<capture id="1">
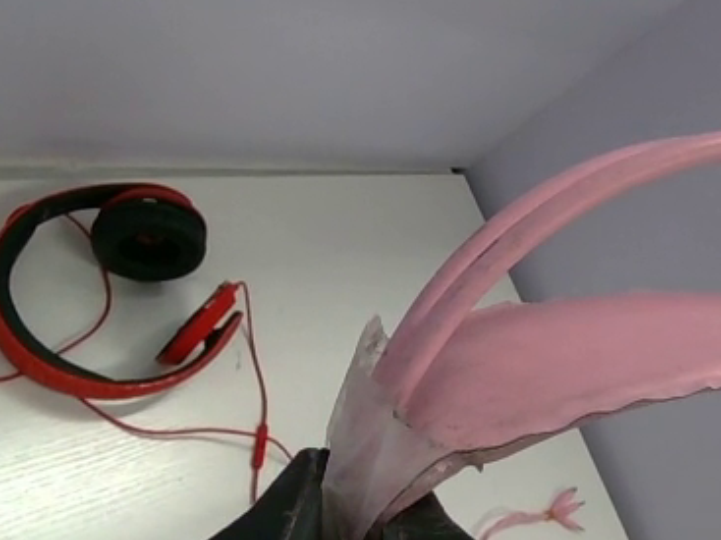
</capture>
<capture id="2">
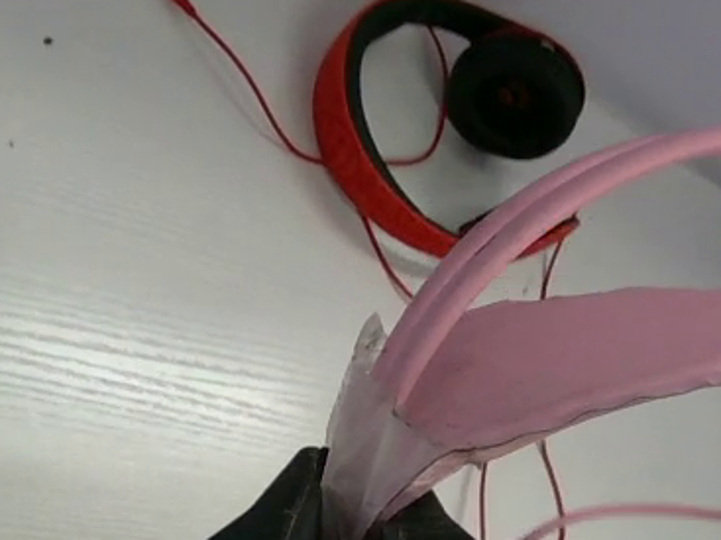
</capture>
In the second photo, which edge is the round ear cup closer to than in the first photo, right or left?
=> right
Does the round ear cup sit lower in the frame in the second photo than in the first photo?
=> no
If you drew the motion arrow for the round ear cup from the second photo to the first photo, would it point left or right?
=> left
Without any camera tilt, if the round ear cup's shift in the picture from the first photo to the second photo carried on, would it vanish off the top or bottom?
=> top
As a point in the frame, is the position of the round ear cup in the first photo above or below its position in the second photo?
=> below
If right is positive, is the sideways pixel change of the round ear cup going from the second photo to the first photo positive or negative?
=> negative
